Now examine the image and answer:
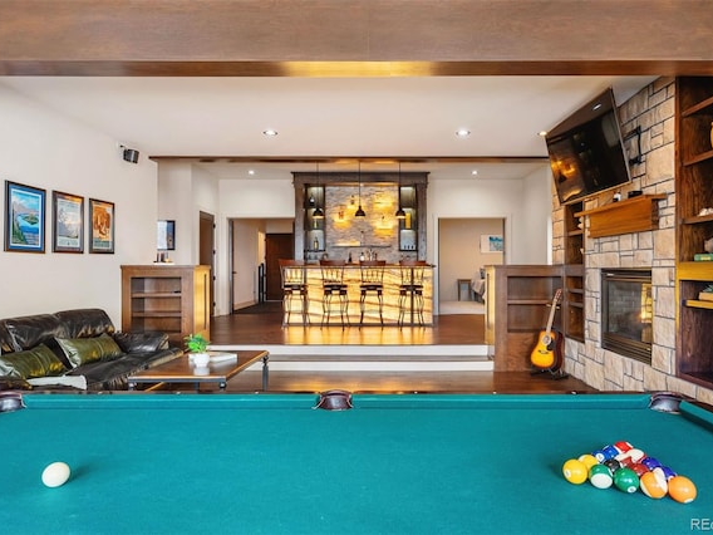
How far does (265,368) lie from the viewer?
4.28 meters

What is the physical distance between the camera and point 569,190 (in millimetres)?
4762

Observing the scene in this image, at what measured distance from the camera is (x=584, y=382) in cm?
493

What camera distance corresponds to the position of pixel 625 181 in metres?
3.85

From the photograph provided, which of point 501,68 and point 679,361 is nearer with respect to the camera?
point 501,68

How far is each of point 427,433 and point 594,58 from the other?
2.44m

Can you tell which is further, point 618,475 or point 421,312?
point 421,312

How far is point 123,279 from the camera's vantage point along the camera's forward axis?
601 cm

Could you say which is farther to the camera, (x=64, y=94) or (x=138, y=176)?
(x=138, y=176)

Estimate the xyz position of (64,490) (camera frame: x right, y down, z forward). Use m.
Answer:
(-0.72, 0.55, 1.15)

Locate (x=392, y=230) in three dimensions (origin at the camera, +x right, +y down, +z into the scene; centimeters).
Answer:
(77, -79, 979)

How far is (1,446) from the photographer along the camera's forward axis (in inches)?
58.1

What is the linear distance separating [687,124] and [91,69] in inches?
167

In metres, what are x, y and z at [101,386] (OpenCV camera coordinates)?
(-1.97, 0.91, 3.61)

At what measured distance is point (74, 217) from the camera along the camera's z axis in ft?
16.7

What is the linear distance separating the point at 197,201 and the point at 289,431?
7544mm

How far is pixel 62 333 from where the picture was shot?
4287 mm

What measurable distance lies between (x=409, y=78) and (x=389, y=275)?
462 cm

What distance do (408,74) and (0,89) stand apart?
3.63 meters

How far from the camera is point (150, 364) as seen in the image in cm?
435

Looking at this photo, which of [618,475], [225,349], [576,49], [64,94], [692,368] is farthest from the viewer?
[225,349]

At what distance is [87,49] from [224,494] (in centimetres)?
281

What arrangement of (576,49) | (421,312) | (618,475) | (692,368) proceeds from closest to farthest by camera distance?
(618,475) < (576,49) < (692,368) < (421,312)
